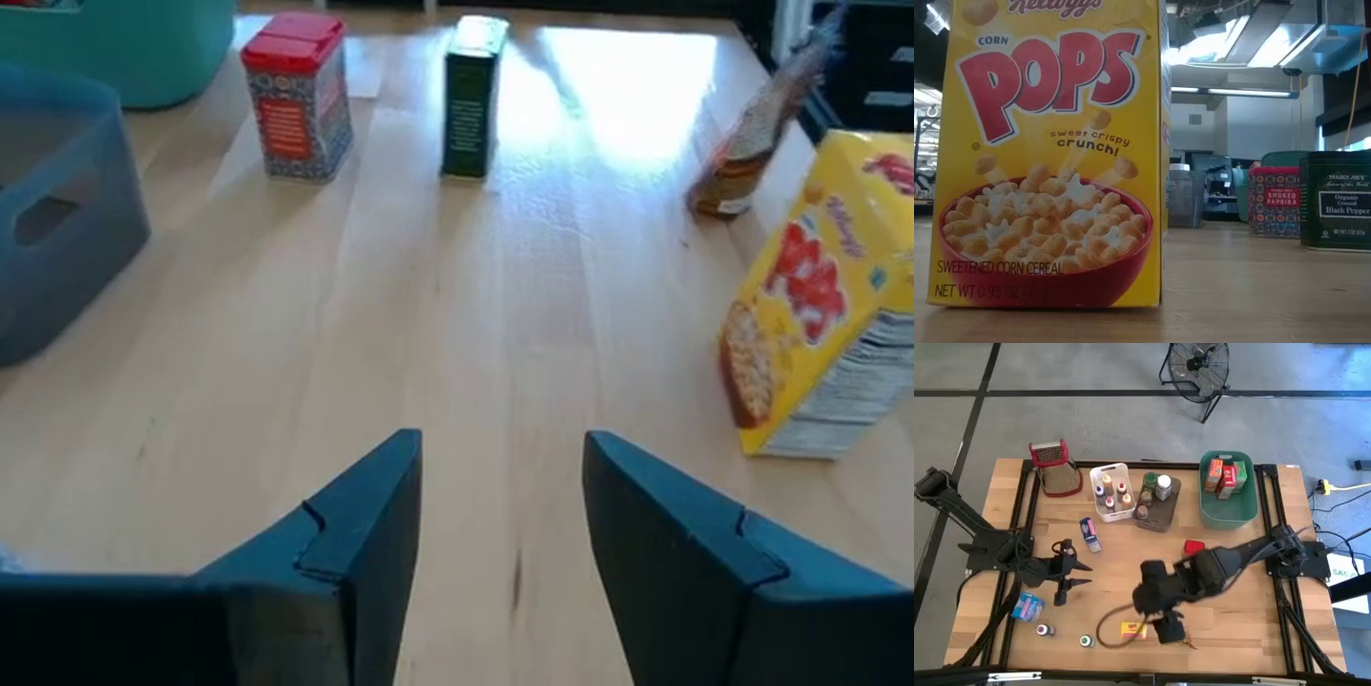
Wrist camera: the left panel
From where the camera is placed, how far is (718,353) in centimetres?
32.0

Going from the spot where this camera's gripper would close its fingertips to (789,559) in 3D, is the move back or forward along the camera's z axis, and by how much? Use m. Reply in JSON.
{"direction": "back", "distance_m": 0.047}

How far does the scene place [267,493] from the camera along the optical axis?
0.842 feet

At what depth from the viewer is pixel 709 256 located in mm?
371

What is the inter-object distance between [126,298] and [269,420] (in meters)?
0.120

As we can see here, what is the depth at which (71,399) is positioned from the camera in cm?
28.3

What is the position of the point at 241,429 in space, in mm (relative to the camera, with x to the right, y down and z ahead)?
(-98, 39, 276)

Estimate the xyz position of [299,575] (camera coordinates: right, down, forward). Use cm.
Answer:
(-1.5, 2.2, 5.9)

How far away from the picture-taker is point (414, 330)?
0.320 m

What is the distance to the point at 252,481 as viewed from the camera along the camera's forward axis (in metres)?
0.260

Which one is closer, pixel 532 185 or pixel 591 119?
pixel 532 185

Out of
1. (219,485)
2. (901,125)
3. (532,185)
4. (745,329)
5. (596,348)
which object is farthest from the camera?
(901,125)

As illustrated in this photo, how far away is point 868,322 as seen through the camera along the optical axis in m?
0.206

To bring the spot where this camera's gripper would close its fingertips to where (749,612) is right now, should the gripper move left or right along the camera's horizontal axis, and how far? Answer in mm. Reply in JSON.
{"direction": "right", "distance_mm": 19}

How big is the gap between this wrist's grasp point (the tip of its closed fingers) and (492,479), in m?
0.161

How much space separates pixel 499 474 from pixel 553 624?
0.212 ft

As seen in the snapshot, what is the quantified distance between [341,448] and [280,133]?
0.694ft

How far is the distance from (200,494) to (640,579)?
0.723 feet

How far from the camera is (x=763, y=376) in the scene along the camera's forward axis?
26.9 centimetres

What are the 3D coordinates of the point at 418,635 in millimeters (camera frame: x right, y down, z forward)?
(-14, 106, 222)

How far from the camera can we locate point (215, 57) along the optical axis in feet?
1.567

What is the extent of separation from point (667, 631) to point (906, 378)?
207mm

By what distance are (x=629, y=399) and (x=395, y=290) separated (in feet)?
0.446

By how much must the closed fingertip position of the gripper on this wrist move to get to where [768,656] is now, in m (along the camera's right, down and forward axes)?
(0.020, 0.008, -0.055)

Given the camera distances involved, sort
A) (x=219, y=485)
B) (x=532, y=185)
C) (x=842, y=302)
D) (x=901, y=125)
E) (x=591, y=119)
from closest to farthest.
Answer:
(x=842, y=302)
(x=219, y=485)
(x=532, y=185)
(x=591, y=119)
(x=901, y=125)

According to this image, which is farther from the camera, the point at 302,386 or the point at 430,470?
the point at 302,386

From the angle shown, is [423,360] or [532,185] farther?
[532,185]
